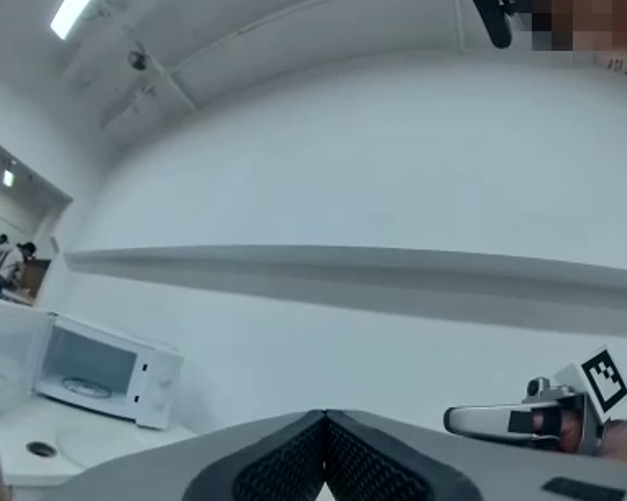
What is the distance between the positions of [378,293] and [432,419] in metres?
0.45

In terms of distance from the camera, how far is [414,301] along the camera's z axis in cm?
77.9

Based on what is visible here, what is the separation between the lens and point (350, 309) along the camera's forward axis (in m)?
0.85

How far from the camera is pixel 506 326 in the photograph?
0.62 metres

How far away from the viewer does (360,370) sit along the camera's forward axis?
72.8 centimetres

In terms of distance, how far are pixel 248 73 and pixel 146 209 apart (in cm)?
143.3

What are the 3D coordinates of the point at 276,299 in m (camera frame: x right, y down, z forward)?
(-0.151, 0.198, 0.984)

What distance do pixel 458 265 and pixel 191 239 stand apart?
1.15m

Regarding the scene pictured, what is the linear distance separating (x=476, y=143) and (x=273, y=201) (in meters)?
0.86

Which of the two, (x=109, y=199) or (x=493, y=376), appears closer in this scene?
(x=493, y=376)

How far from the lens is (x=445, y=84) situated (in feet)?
3.70

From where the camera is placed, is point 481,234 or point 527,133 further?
point 527,133

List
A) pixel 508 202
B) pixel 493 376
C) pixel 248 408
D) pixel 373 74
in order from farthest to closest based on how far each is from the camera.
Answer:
pixel 373 74 > pixel 248 408 > pixel 508 202 > pixel 493 376

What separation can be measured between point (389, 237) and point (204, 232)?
0.84 metres

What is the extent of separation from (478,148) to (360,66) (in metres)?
1.16

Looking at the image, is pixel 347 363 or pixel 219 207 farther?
pixel 219 207

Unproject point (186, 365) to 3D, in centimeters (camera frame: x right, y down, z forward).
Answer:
(-59.4, 51.3, 99.1)

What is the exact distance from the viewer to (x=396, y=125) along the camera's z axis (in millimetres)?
1056

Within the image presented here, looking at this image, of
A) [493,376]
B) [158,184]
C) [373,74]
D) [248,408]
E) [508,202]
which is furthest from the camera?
[158,184]

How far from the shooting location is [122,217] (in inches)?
68.03

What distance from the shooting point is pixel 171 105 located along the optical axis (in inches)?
91.38

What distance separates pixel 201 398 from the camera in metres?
0.88

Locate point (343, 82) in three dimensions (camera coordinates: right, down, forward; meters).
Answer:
(0.183, -1.076, 1.462)
